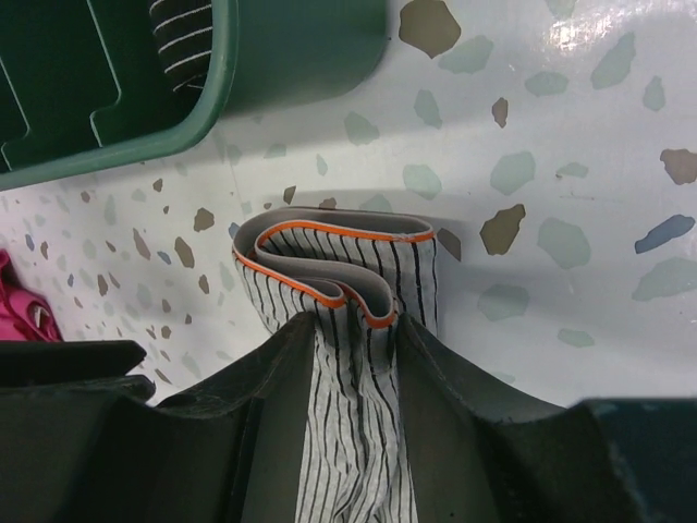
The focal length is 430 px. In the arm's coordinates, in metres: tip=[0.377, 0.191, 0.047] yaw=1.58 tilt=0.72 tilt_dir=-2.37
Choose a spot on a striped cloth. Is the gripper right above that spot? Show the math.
Striped cloth: pixel (352, 267)
Where the gripper would land: (353, 319)
Gap right in the picture: about -0.004 m
Gap up in the picture: about 0.017 m
Picture right, in the arm's axes = (cos(yaw), sin(yaw)) = (cos(1.58), sin(1.58)) = (-0.009, 1.000)
Picture up, in the arm's axes = (-sin(yaw), cos(yaw)) = (-1.000, -0.009)
Move = gap right * picture right + gap up * picture up = -0.004 * (-0.009, 1.000) + 0.017 * (-1.000, -0.009) = (-0.017, -0.004) m
New position = tip + move = (0.377, 0.191) + (-0.017, -0.004) = (0.360, 0.187) m
Distance to move = sqrt((-0.017)^2 + (-0.004)^2) = 0.017 m
Lined up (within 0.02 m)? 0.017 < 0.02, so yes
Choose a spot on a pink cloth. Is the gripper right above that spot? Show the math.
Pink cloth: pixel (27, 320)
Where the gripper would land: (353, 319)
Gap right in the picture: about -0.342 m
Gap up in the picture: about -0.106 m
Picture right, in the arm's axes = (cos(yaw), sin(yaw)) = (cos(1.58), sin(1.58)) = (-0.009, 1.000)
Picture up, in the arm's axes = (-sin(yaw), cos(yaw)) = (-1.000, -0.009)
Move = gap right * picture right + gap up * picture up = -0.342 * (-0.009, 1.000) + (-0.106) * (-1.000, -0.009) = (0.109, -0.341) m
New position = tip + move = (0.377, 0.191) + (0.109, -0.341) = (0.486, -0.150) m
Distance to move = sqrt(0.109^2 + (-0.341)^2) = 0.358 m
Lined up (within 0.02 m)? 0.358 >= 0.02, so no
